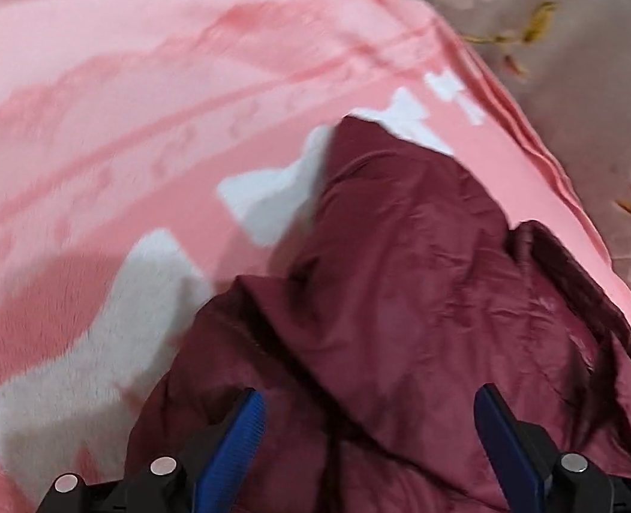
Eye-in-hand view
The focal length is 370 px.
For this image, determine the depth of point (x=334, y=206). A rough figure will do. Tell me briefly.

About 19 cm from the camera.

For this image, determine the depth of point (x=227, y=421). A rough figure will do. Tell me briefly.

About 9 cm from the camera.

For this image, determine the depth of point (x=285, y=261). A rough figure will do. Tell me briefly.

About 18 cm from the camera.

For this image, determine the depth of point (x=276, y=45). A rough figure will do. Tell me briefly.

About 25 cm from the camera.

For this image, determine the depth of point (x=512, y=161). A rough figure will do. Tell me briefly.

About 40 cm from the camera.

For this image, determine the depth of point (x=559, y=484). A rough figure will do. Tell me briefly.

About 6 cm from the camera.

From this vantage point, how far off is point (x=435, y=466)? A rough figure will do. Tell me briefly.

Approximately 13 cm.

